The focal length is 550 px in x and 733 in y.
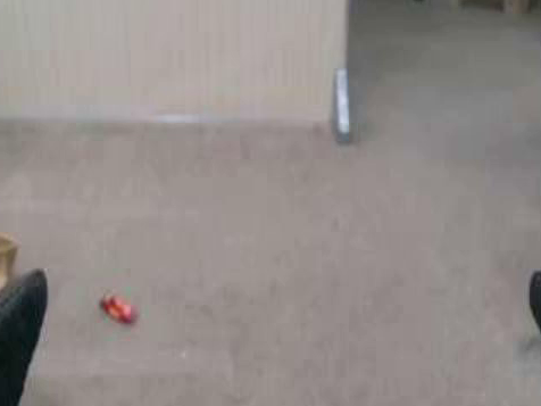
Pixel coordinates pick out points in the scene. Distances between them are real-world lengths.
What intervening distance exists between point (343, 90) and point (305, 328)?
0.79m

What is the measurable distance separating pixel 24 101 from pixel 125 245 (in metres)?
0.73

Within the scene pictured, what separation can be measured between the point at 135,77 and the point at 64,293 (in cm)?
73.8

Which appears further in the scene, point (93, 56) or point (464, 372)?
point (93, 56)

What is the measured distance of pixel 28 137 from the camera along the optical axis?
1.40 metres

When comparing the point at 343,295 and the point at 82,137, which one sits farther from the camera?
the point at 82,137

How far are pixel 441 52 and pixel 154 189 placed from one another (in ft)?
4.50

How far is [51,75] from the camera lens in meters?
1.52

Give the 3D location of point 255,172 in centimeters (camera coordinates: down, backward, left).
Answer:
(-4.9, -126.2, 3.7)

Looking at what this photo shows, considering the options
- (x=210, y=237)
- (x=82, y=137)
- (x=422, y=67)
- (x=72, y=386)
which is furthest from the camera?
(x=422, y=67)

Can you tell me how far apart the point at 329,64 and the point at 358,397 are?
0.94 meters

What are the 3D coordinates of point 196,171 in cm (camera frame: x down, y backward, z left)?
(-5.2, -126.6, 17.0)

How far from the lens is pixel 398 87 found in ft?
5.91

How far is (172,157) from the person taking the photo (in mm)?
1321

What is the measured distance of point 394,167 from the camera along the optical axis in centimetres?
130.9

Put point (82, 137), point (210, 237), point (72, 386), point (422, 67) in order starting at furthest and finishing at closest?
1. point (422, 67)
2. point (82, 137)
3. point (210, 237)
4. point (72, 386)

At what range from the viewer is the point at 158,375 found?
0.74m

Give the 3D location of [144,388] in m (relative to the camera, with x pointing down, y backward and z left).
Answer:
(0.184, -0.719, 0.167)

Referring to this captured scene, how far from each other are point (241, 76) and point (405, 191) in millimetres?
543

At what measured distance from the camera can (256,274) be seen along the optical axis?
37.08 inches

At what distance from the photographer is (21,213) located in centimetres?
107.8

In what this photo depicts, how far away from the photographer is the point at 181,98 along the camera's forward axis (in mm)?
1552

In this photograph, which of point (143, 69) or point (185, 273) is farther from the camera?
point (143, 69)
